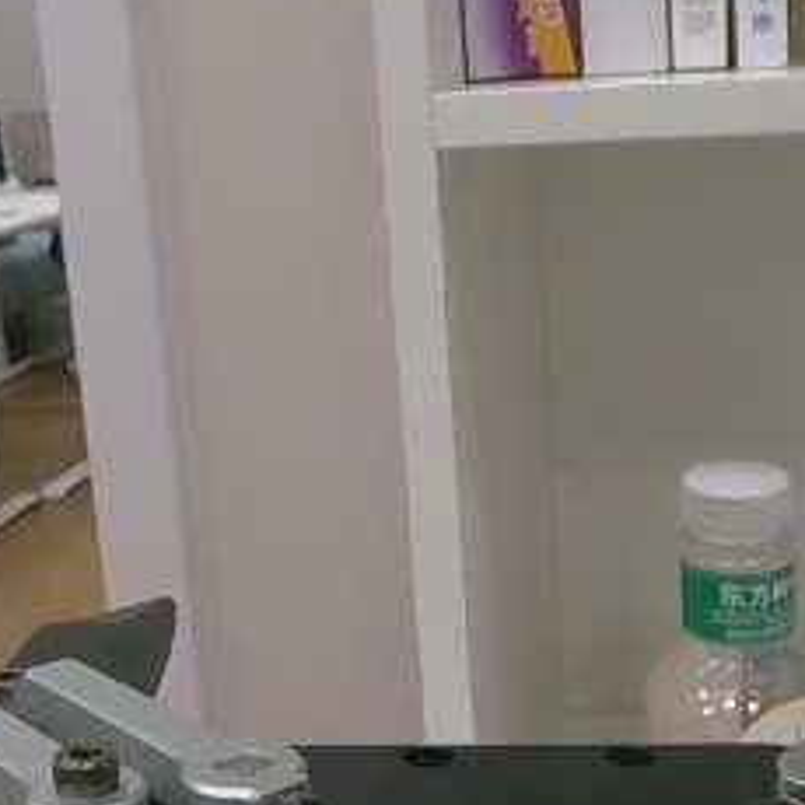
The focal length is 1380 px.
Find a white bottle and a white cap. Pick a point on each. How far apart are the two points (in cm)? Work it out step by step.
White bottle: pixel (740, 666), depth ≈ 48.6 cm
White cap: pixel (740, 502), depth ≈ 47.7 cm
Offset across the image ≈ 6.0 cm
Depth offset = 48.6 - 47.7 = 0.9 cm
Total distance = √(offset across the image² + depth offset²) = √(6.0² + 0.9²) = 6.1 cm
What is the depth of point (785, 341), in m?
0.680
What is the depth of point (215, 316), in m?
0.750
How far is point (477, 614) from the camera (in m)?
0.506
